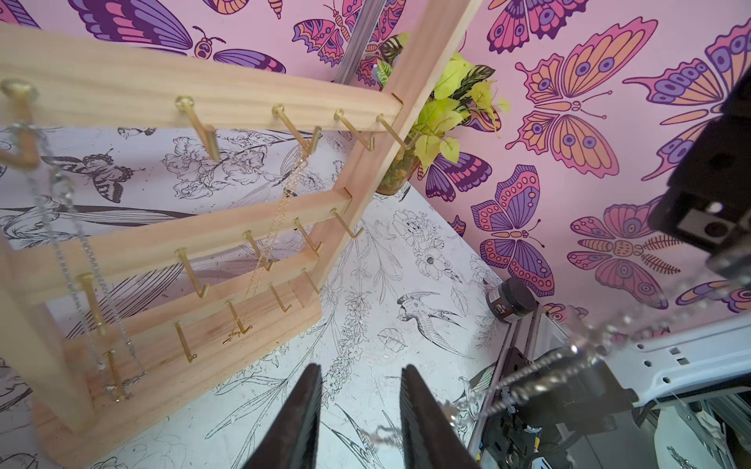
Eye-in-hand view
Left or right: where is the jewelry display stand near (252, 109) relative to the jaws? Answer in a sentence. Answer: To bring the tool in line with the jewelry display stand near (252, 109), nudge it left.
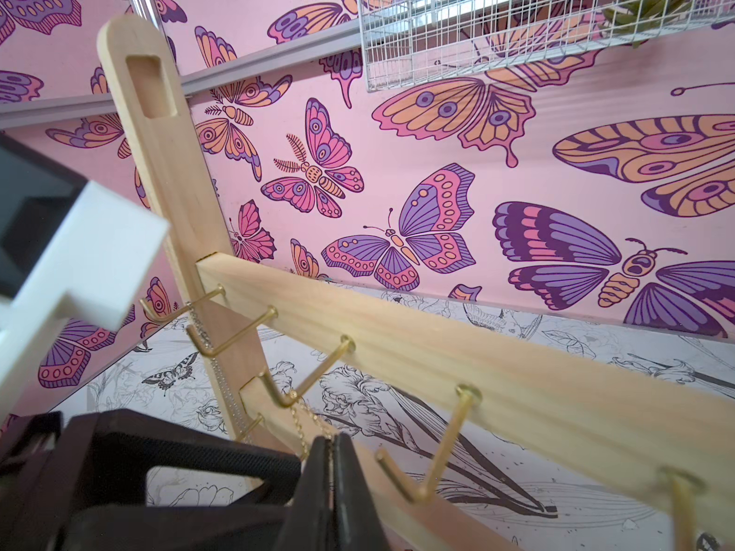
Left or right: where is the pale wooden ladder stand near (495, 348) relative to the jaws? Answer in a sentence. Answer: To bring the tool in line with the pale wooden ladder stand near (495, 348), nudge it right.
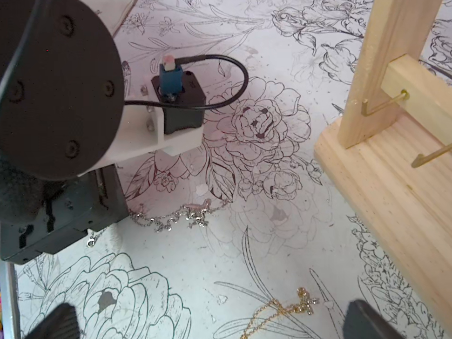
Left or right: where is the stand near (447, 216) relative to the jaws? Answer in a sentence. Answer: To bring the tool in line with the stand near (447, 216), nudge it right.
